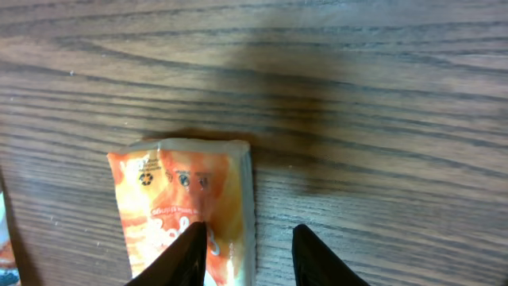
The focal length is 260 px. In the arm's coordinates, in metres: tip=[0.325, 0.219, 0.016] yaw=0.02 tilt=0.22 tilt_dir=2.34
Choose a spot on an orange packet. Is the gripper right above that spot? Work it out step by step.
Orange packet: pixel (182, 177)
Spot straight below the gripper: (256, 218)
Offset right in the image ≈ -0.027 m
Offset up in the image ≈ 0.020 m
Image right, in the arm's axes = (cos(yaw), sin(yaw)) = (cos(0.02), sin(0.02)) = (1.000, 0.020)
Image up, in the arm's axes = (-sin(yaw), cos(yaw)) = (-0.020, 1.000)
Move = offset right × image right + offset up × image up = -0.027 × (1.000, 0.020) + 0.020 × (-0.020, 1.000) = (-0.027, 0.019) m
New position = tip + move = (0.325, 0.219) + (-0.027, 0.019) = (0.298, 0.238) m
Distance to move = √((-0.027)² + 0.019²) = 0.033 m
Lined up (within 0.02 m)? 0.033 ≥ 0.02, so no
